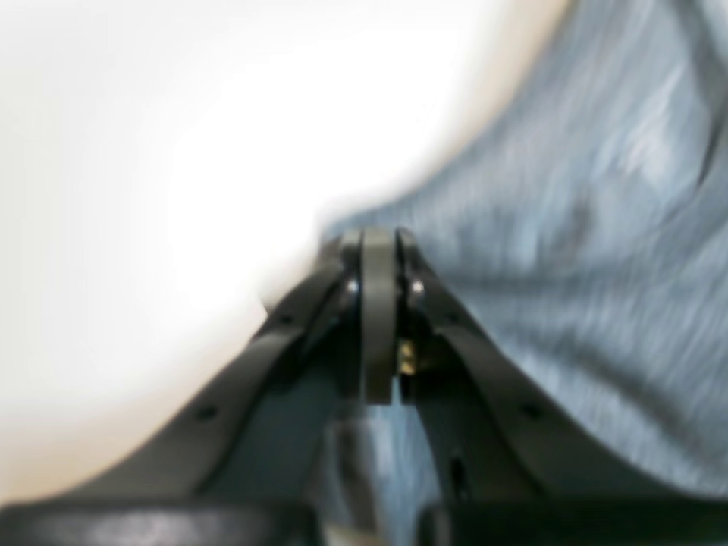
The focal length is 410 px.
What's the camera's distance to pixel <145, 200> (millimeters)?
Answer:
134 millimeters
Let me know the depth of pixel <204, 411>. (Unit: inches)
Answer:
2.5 inches
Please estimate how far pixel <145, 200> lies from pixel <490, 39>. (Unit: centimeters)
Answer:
13.3 centimeters
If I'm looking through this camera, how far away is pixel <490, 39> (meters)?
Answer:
0.150 meters
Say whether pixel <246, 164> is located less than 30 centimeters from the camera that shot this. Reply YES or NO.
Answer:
YES
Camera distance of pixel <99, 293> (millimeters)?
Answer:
132 millimeters
